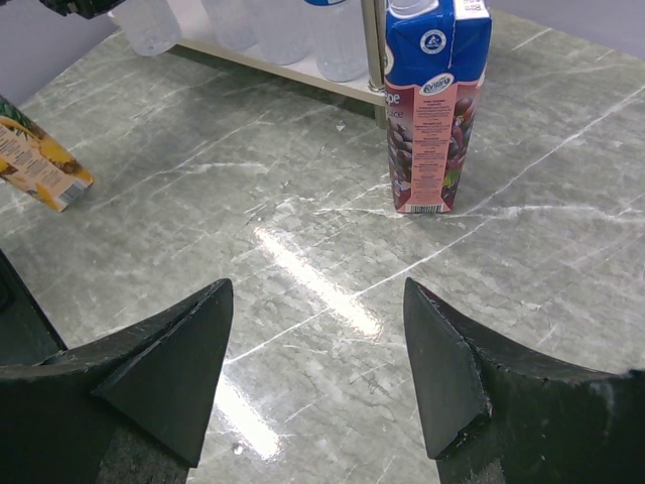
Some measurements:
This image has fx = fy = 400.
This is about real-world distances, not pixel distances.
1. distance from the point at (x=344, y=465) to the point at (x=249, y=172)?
Approximately 0.347 m.
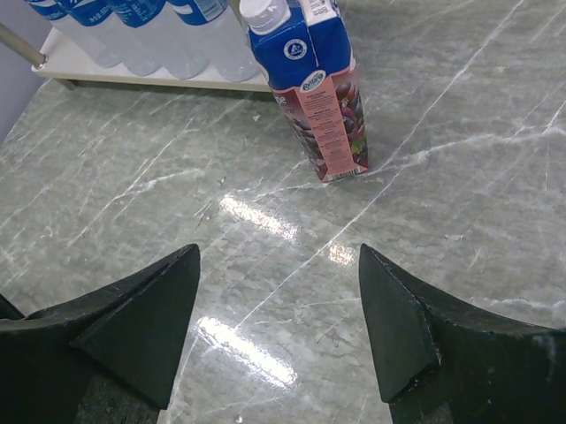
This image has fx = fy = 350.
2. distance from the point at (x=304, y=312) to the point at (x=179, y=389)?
Approximately 0.179 m.
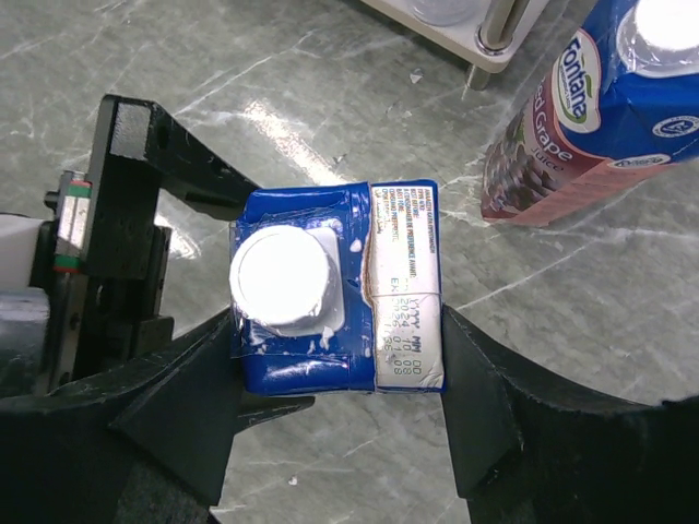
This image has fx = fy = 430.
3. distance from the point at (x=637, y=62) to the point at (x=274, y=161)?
Approximately 0.305 m.
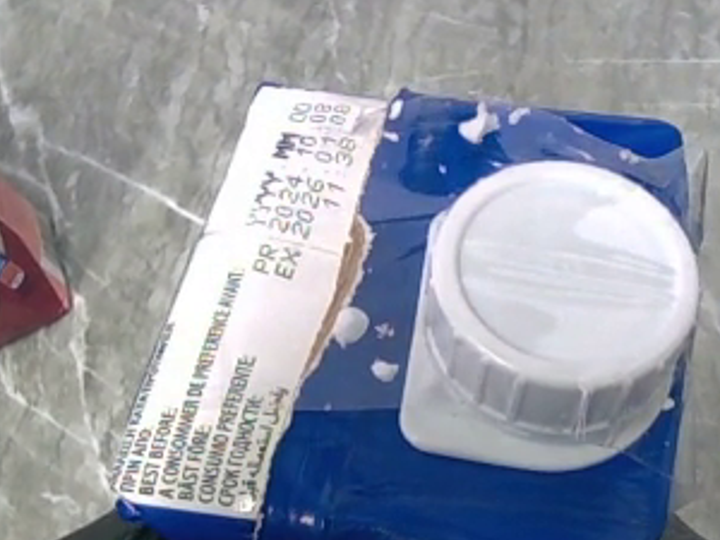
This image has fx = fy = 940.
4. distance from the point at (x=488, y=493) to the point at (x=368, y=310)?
Approximately 0.026 m.
